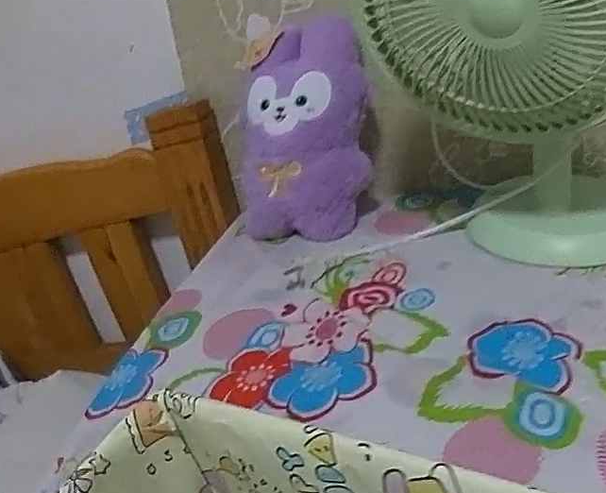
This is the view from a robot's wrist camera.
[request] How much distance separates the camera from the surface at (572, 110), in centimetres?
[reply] ~36.6 centimetres.
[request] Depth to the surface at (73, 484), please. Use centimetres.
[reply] ~20.4 centimetres.
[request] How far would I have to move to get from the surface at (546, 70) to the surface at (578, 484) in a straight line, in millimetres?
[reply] ~259 millimetres.
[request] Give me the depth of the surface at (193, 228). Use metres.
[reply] ~0.692 metres.
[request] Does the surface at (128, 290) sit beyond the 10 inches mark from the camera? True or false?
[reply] True.
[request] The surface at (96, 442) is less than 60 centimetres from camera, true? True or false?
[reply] True.
